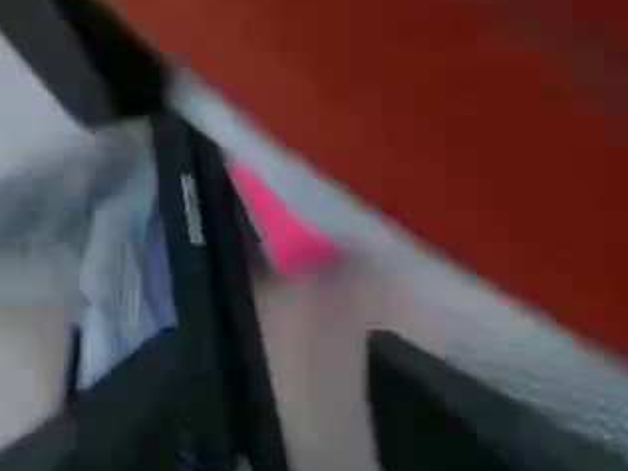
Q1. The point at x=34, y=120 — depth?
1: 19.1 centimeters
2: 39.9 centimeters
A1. 1

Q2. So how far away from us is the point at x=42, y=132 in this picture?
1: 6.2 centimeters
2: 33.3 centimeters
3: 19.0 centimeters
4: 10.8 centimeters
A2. 3

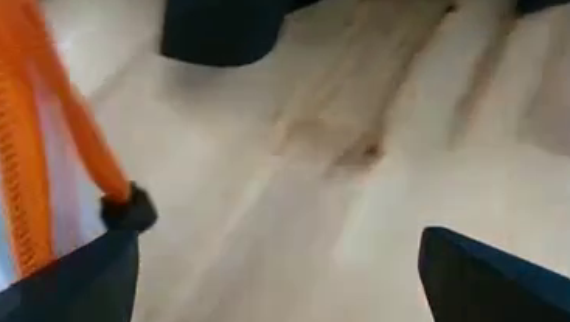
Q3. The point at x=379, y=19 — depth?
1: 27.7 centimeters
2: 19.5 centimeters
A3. 1

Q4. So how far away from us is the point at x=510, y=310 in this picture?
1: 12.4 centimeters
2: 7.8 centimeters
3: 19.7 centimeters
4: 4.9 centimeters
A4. 2

